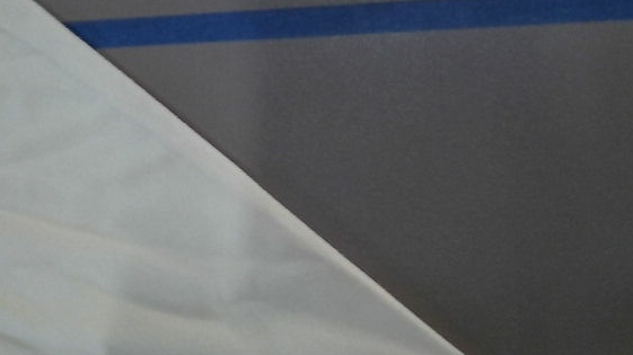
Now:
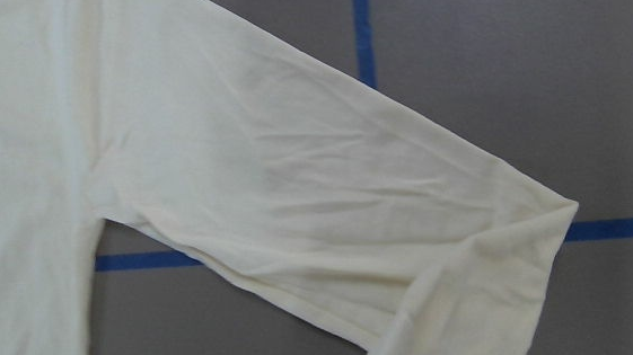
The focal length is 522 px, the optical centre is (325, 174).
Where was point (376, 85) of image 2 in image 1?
out of view
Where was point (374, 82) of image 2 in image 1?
out of view
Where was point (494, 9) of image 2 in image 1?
out of view
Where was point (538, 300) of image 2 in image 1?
out of view
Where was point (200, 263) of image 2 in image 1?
out of view
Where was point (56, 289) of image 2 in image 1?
out of view
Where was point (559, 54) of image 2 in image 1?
out of view
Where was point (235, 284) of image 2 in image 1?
out of view
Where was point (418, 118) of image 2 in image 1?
out of view
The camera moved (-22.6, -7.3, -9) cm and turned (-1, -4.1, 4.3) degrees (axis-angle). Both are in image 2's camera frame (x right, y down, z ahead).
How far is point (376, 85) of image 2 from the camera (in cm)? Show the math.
In image 1: out of view, so can't triangulate
Estimated depth ≈ 30.4 cm
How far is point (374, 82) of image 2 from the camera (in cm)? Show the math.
In image 1: out of view, so can't triangulate
Estimated depth ≈ 30.5 cm
